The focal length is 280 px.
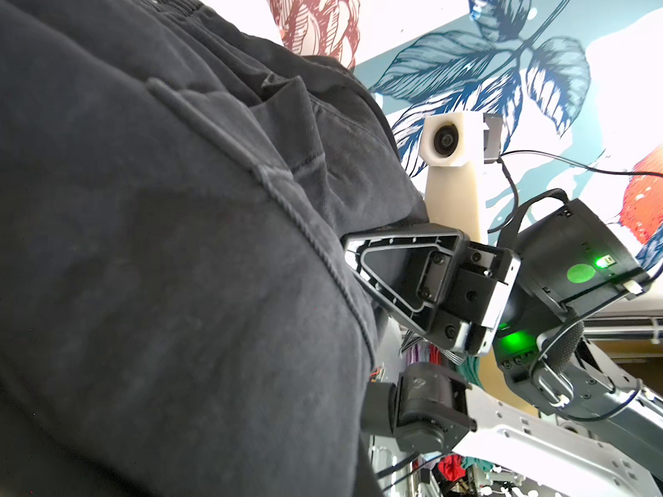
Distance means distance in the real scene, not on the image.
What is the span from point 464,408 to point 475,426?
0.019 m

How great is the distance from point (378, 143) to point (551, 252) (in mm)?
156

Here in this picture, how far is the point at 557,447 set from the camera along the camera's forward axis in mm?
313

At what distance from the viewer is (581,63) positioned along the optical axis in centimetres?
37.6

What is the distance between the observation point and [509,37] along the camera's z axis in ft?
1.235

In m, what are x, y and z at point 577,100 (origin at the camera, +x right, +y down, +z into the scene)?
(0.341, -0.193, 0.402)

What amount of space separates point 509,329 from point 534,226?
0.278ft

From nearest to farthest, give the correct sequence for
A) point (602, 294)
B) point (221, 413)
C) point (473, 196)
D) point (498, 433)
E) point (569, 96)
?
point (221, 413) → point (473, 196) → point (602, 294) → point (498, 433) → point (569, 96)

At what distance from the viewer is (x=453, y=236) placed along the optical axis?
17.7 cm

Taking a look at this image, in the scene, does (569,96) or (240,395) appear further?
(569,96)

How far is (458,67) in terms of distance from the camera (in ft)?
1.339

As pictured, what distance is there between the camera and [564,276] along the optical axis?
21.5 cm

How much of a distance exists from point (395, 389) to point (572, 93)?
0.453 meters

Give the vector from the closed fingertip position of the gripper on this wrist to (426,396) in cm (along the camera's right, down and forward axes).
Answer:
(11.5, 11.5, 24.2)

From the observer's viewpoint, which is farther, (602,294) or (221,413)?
(602,294)

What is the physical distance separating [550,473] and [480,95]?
451mm

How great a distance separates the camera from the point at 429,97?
1.443 feet

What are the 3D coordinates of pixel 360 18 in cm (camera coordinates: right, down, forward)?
(4.0, -31.0, 39.8)

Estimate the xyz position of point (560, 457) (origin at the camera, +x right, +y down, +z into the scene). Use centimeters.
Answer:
(23.9, 20.5, 30.8)

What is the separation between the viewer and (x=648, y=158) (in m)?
0.425

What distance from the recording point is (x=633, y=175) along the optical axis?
441mm

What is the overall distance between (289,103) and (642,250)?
0.680 metres

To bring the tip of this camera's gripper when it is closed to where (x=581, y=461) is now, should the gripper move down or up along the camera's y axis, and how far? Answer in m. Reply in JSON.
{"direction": "down", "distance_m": 0.159}

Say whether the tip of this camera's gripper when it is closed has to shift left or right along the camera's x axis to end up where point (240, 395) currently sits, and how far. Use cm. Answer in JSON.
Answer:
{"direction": "left", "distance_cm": 1.7}

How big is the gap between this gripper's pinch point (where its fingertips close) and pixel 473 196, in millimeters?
157

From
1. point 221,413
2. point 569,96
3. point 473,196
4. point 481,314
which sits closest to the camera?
point 221,413
